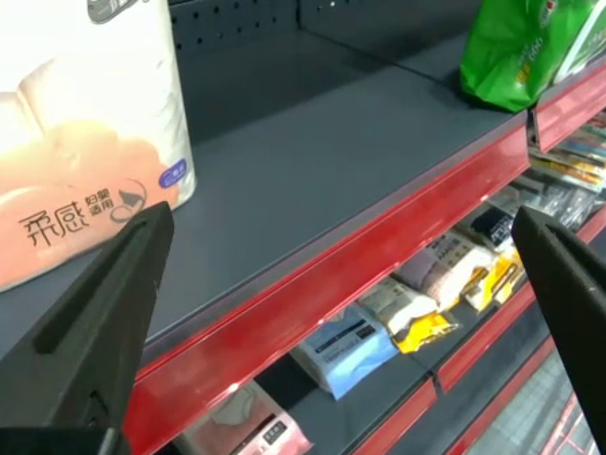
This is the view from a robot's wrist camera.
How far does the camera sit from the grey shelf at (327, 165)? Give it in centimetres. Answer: In this image, the depth of the grey shelf at (327, 165) is roughly 31.6 centimeters.
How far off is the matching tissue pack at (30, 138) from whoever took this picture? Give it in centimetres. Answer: The image puts the matching tissue pack at (30, 138) at a depth of 20.4 centimeters.
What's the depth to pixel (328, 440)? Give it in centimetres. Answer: Pixel (328, 440) lies at roughly 58.3 centimeters from the camera.
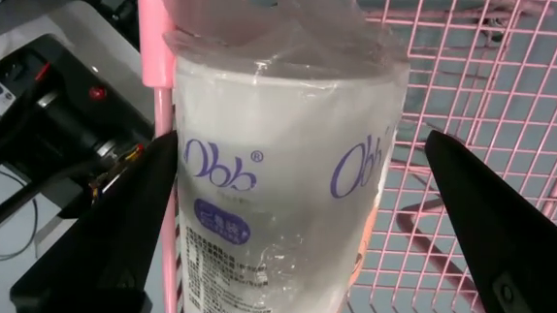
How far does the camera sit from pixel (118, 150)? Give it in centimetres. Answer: In this image, the depth of pixel (118, 150) is roughly 71.1 centimeters.
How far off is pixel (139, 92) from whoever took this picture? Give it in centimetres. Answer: The image puts pixel (139, 92) at a depth of 61.0 centimeters.
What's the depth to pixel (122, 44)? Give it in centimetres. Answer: Pixel (122, 44) lies at roughly 56.4 centimeters from the camera.
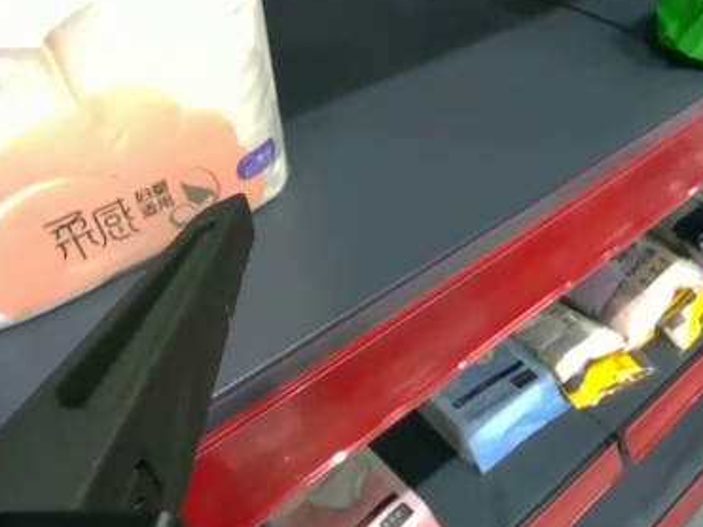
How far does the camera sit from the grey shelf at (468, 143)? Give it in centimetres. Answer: In this image, the depth of the grey shelf at (468, 143) is roughly 31.3 centimeters.
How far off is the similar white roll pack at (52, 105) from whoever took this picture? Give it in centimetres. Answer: The image puts the similar white roll pack at (52, 105) at a depth of 21.7 centimeters.
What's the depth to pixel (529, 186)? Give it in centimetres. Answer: Pixel (529, 186) lies at roughly 28.1 centimeters from the camera.
